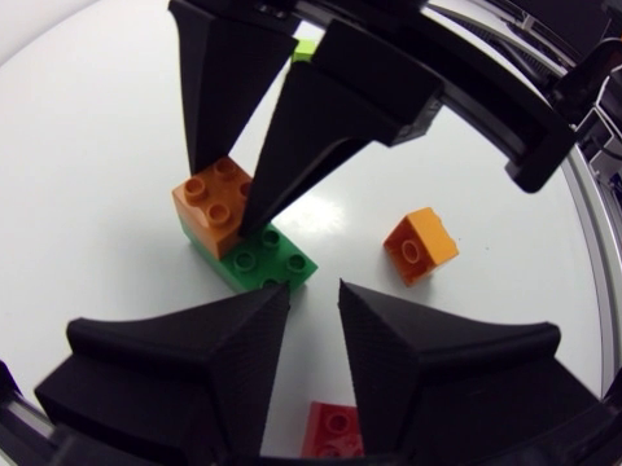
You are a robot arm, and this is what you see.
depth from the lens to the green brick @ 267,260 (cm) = 13.2
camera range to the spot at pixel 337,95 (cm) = 5.9
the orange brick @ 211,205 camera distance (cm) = 10.9
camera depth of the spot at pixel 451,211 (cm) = 19.6
